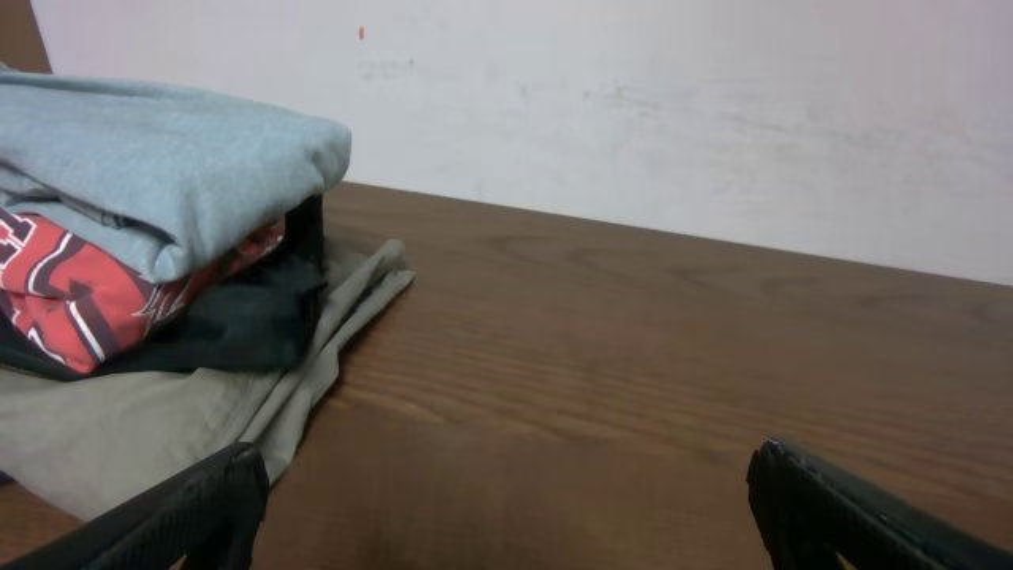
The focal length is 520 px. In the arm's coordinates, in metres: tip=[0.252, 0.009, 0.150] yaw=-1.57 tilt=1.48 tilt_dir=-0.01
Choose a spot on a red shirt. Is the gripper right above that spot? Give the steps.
Red shirt: pixel (72, 301)
Where the gripper would land: below the picture
Error right in the picture ≈ -0.184 m
Error up in the picture ≈ 0.124 m
Picture right, in the arm's axes = (cos(yaw), sin(yaw)) = (cos(-1.57), sin(-1.57)) = (0.001, -1.000)
Picture up, in the arm's axes = (-sin(yaw), cos(yaw)) = (1.000, 0.001)
Move = error right × picture right + error up × picture up = -0.184 × (0.001, -1.000) + 0.124 × (1.000, 0.001) = (0.124, 0.184) m
Goal = tip + move = (0.252, 0.009) + (0.124, 0.184) = (0.376, 0.193) m
Distance to move = √(0.124² + 0.184²) = 0.222 m
Lined up (within 0.02 m)? 0.222 ≥ 0.02, so no
